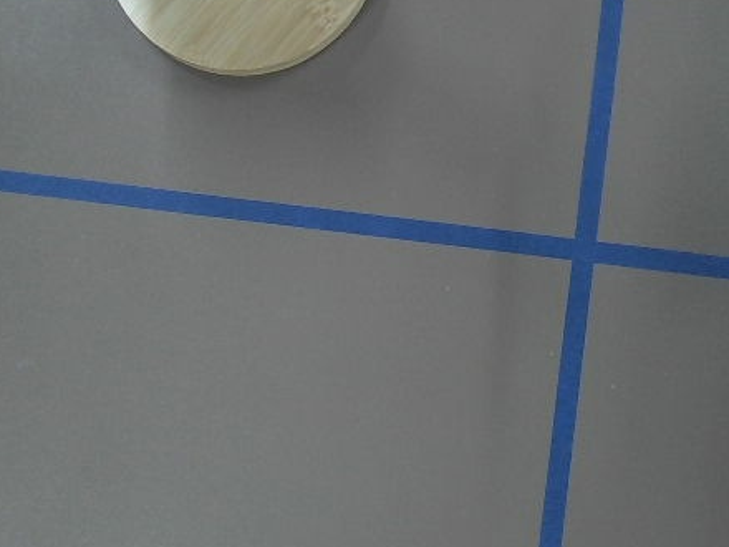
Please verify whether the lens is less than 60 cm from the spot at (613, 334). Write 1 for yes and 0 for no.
1
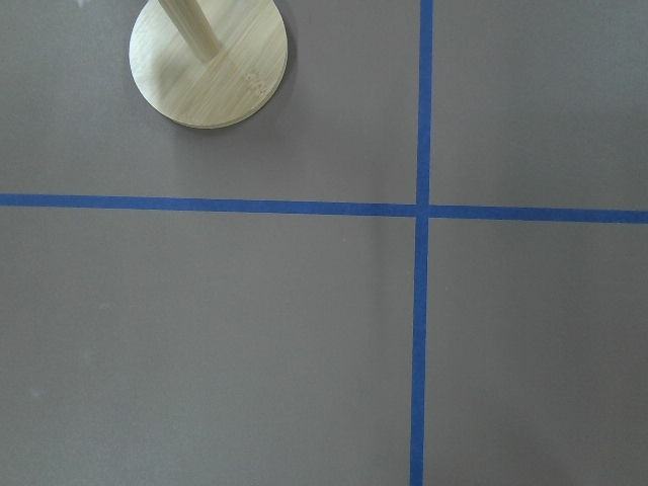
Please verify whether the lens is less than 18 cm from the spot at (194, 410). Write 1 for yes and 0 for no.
0
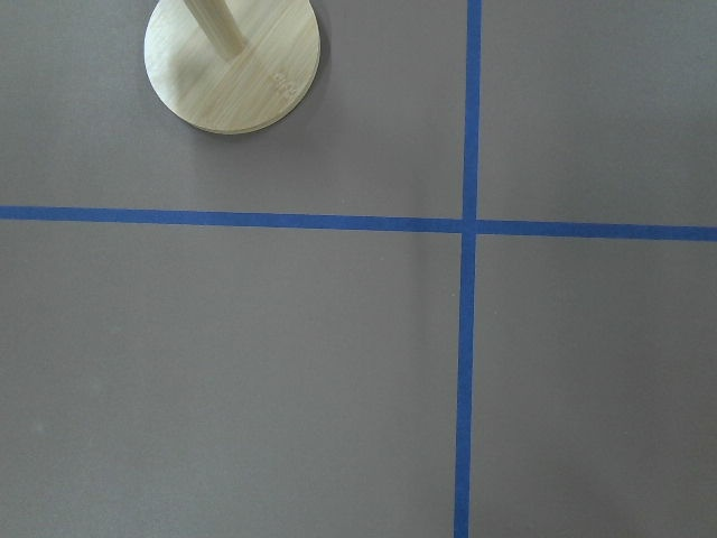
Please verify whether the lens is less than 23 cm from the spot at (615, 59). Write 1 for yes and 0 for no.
0
